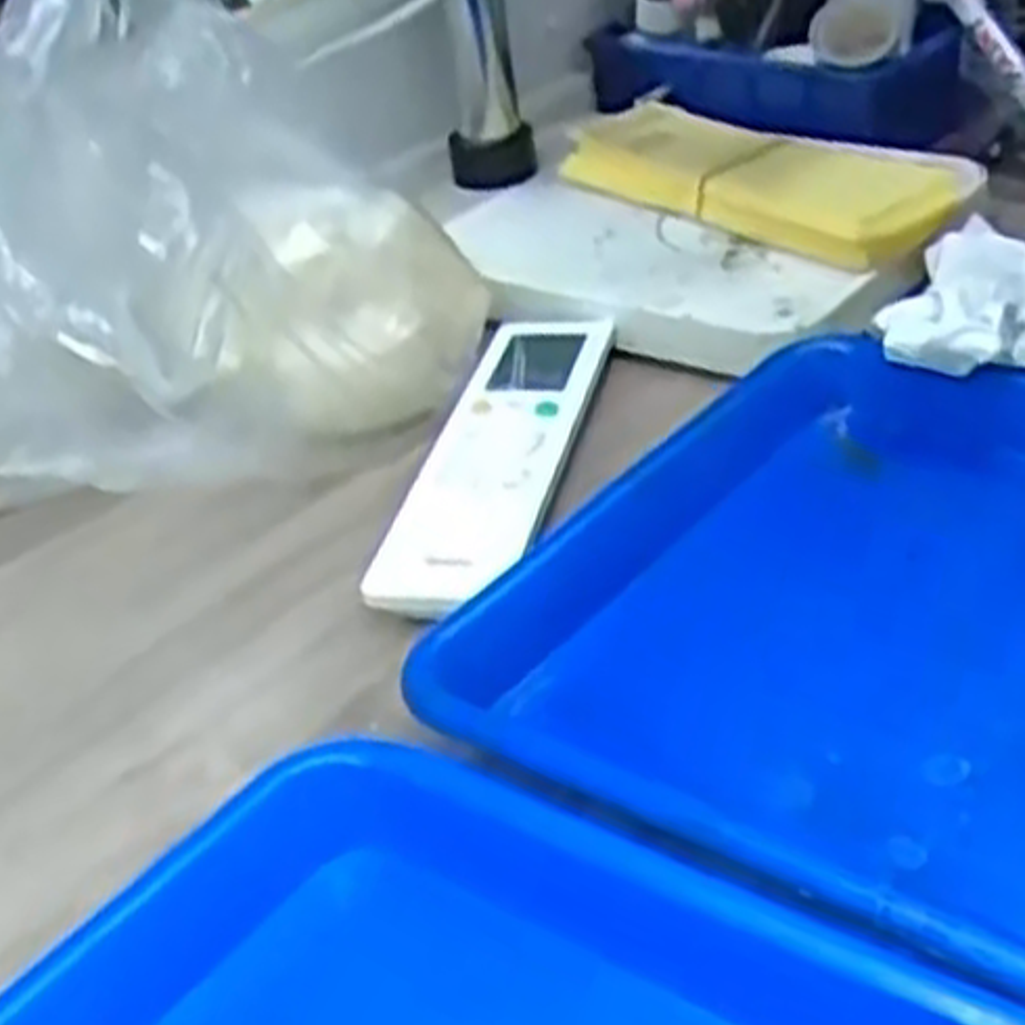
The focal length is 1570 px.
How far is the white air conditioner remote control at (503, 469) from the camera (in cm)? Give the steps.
Edges: (574, 321), (416, 619)
Physical size across the view ≈ 12.5 cm
Size in pixels = √((574 - 416)² + (619 - 321)²) = 337 px
Depth = focal length × physical size / size in pixels = 1570 × 12.5 / 337 = 58.2 cm
